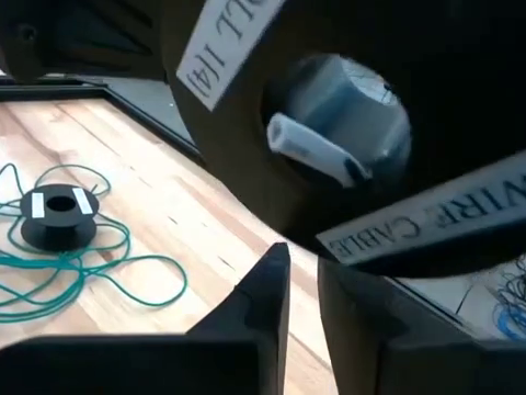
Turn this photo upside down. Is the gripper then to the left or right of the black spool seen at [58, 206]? left
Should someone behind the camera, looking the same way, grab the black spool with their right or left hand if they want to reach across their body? right
